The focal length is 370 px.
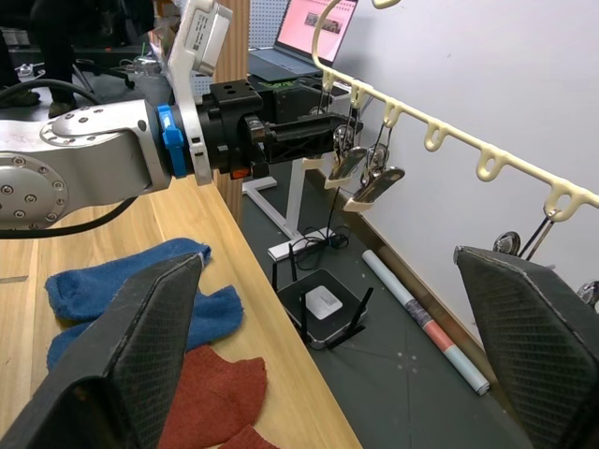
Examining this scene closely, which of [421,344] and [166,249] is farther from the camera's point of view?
[421,344]

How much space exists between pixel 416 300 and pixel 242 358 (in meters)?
0.98

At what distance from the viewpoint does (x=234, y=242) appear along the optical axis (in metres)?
0.49

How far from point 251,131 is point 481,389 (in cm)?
106.8

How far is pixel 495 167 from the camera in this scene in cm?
18.5

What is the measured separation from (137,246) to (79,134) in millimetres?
268

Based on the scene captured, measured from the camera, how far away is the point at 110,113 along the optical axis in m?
0.24

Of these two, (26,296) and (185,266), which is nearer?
(185,266)

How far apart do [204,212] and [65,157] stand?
0.32 meters

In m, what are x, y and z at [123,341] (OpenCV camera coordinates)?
(-0.030, 0.020, 0.062)

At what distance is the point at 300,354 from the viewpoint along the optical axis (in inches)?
14.53

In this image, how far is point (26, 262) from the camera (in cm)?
42.1

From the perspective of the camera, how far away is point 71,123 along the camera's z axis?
232mm

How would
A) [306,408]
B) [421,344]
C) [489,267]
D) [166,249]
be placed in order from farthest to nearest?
1. [421,344]
2. [166,249]
3. [306,408]
4. [489,267]

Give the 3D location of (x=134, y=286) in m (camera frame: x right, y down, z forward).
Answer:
(-0.035, 0.014, 0.077)

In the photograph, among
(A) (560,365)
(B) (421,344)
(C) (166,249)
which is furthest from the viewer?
(B) (421,344)

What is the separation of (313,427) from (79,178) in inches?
10.54

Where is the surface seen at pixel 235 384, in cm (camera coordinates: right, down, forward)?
(-5.7, 14.8, 33.1)

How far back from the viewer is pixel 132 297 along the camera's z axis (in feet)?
0.24

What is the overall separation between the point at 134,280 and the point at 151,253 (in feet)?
1.31

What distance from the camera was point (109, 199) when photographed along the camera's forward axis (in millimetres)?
250

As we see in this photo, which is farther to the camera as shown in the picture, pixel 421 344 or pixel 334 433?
pixel 421 344

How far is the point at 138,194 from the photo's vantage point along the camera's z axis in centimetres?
26.2
